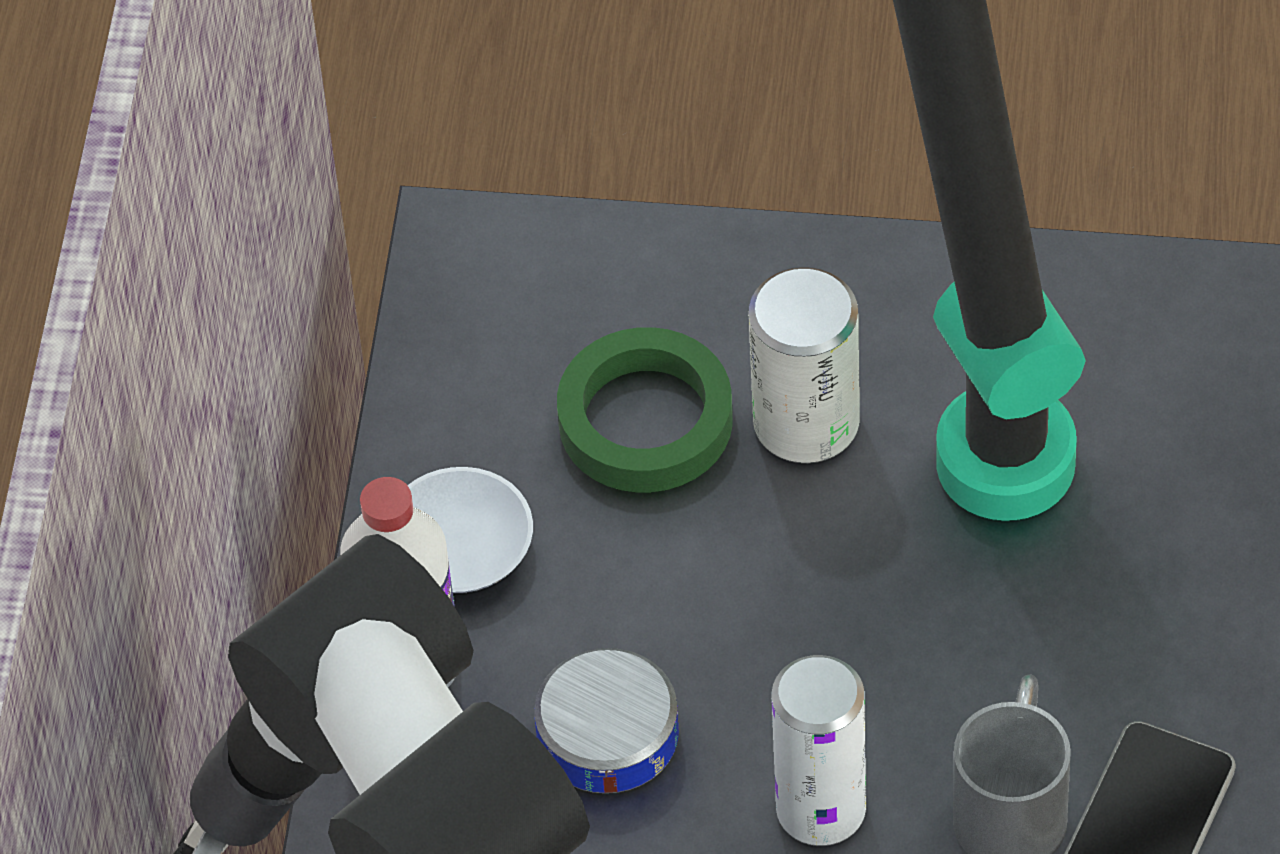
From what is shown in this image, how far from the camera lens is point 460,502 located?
3.269 metres

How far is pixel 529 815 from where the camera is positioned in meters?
2.577

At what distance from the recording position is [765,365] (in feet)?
10.527

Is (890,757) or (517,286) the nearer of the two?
(890,757)

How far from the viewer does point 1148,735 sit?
315.0 cm

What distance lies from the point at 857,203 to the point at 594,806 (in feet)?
4.271

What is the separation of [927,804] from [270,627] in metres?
0.547

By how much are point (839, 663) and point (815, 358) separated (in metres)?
0.230

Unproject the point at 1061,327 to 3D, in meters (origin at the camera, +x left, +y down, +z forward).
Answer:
(-0.249, -0.059, 3.141)

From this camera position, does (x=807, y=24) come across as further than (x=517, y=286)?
Yes

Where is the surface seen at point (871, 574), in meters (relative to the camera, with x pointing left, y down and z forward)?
(-0.141, 0.090, 3.233)

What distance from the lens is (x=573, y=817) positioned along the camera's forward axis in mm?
2593

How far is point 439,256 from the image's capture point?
338.5 centimetres

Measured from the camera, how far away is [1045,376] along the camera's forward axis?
3.145 metres

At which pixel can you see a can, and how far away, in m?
(804, 364), 3.190 m

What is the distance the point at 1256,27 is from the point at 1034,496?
1310 mm

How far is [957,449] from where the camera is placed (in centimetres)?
324.0
